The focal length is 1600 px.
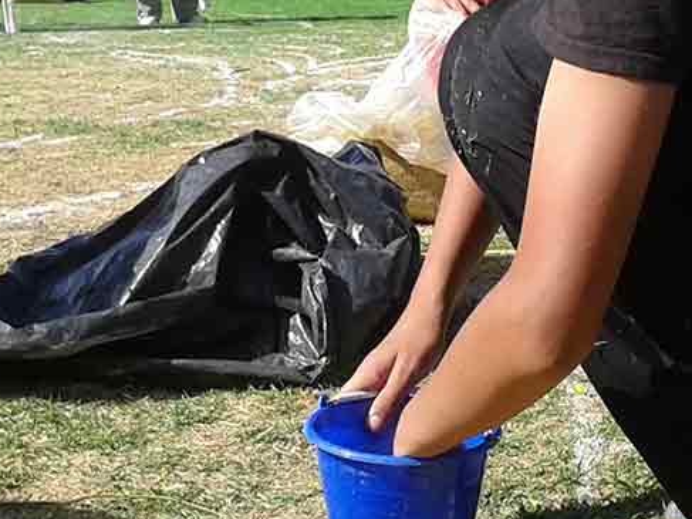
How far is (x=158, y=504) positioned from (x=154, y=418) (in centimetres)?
44

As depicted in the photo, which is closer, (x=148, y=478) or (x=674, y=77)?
(x=674, y=77)

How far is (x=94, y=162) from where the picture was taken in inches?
232

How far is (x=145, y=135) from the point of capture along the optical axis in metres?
6.48

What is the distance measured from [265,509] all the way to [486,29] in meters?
0.94

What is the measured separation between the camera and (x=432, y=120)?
447 centimetres

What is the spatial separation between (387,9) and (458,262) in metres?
11.3

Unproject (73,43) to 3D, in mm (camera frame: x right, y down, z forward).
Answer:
(-1848, -1473, 11033)

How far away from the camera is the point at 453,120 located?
7.25 ft

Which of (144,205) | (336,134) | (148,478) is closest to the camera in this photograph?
(148,478)

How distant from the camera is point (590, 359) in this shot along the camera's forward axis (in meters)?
2.14

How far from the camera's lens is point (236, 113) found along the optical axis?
7.06 m

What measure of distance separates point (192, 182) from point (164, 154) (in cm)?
264

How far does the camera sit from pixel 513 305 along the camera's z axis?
186 centimetres

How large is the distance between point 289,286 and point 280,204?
18 cm

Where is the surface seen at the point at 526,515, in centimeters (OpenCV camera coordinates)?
(30, 42, 265)

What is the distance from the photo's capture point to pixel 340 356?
3259mm

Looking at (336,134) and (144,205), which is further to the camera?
(336,134)

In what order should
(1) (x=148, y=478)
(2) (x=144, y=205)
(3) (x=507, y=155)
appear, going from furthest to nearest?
(2) (x=144, y=205) > (1) (x=148, y=478) > (3) (x=507, y=155)

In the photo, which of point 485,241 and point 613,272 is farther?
point 485,241

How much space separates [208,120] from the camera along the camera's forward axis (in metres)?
6.89

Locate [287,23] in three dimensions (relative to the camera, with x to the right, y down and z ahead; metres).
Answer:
(-0.44, -1.79, 12.16)

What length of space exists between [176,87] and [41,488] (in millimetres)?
5503
